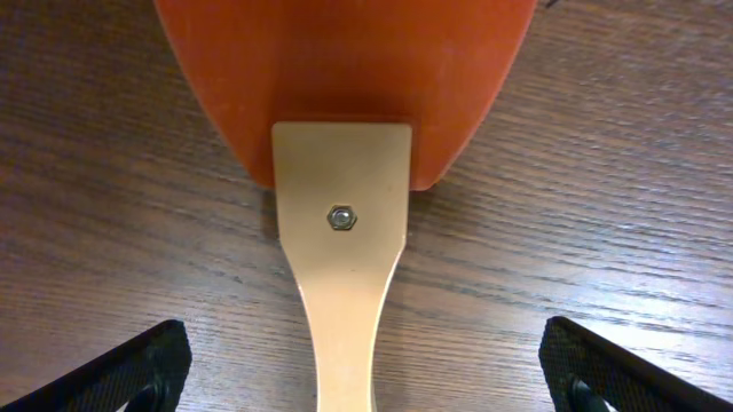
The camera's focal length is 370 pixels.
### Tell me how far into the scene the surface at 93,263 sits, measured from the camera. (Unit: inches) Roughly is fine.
Its depth is about 5 inches.

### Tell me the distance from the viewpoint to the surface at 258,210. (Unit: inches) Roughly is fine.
Maybe 5 inches.

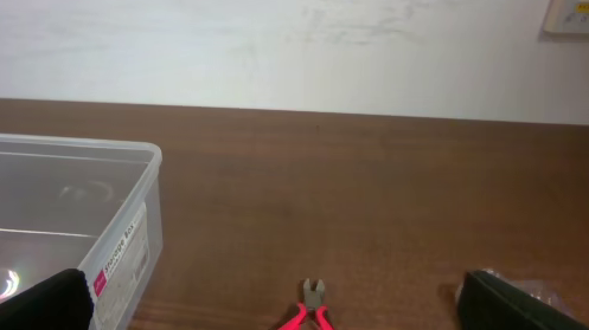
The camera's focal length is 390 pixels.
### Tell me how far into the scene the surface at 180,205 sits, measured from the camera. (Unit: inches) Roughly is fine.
Its depth is about 16 inches.

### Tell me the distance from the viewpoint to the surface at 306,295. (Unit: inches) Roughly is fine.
Maybe 12 inches.

